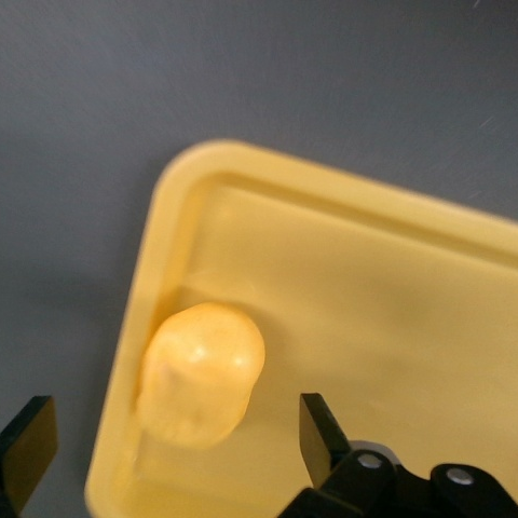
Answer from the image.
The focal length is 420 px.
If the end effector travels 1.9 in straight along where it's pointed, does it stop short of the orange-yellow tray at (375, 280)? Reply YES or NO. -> YES
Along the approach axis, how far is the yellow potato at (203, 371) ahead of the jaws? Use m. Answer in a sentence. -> Along the gripper's pointing direction, the yellow potato at (203, 371) lies ahead of the fingertips by 0.043 m.
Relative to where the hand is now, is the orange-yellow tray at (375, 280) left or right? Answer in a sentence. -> With respect to the fingers, the orange-yellow tray at (375, 280) is located on the right.
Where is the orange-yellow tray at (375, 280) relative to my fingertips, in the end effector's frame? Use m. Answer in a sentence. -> In the end effector's frame, the offset from the fingertips to the orange-yellow tray at (375, 280) is 0.107 m to the right, 0.046 m up and 0.079 m forward.
